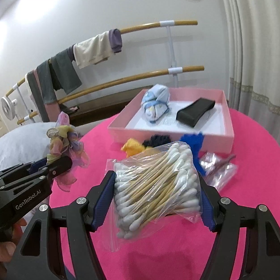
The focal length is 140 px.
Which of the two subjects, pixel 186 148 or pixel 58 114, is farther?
pixel 58 114

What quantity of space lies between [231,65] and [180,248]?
66.63 inches

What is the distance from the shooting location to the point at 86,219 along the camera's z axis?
0.07 m

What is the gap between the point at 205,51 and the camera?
121.0cm

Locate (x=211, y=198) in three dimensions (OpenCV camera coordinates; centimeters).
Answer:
(4.5, 3.8, 7.4)

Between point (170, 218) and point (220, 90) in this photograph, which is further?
point (220, 90)

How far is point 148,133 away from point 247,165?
0.21m

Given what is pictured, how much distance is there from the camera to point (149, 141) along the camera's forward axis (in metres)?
0.28

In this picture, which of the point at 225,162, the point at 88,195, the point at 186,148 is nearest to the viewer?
the point at 88,195

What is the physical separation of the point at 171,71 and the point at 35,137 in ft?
3.67

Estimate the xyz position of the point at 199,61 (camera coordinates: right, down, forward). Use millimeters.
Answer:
(668, -911, 1293)

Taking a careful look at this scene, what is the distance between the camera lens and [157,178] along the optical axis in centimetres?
9.9

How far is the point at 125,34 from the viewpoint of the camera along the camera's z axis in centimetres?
112.3

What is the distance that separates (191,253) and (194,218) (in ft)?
0.37

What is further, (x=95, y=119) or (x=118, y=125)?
(x=95, y=119)

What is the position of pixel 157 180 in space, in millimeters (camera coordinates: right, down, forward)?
(12, 30, 99)

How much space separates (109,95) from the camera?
1541 mm

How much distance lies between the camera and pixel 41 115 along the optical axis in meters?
1.31

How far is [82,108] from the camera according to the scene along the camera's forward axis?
146.4 centimetres

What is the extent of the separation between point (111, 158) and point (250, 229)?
0.30 meters

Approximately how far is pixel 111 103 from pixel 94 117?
0.25 m

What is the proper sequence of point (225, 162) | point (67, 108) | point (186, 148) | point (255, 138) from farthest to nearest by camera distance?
point (67, 108) > point (255, 138) > point (225, 162) > point (186, 148)

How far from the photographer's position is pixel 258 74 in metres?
0.75
